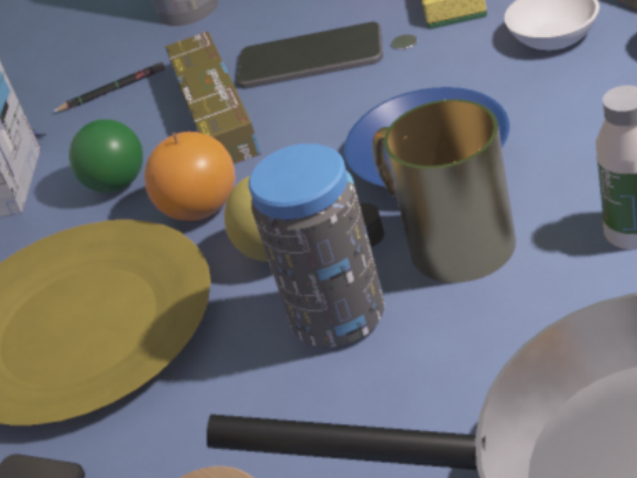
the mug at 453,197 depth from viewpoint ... 0.85m.
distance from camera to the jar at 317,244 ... 0.81m.
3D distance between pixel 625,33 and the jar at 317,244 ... 0.45m.
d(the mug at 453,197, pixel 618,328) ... 0.15m.
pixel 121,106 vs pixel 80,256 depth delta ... 0.19m.
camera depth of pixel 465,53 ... 1.14m.
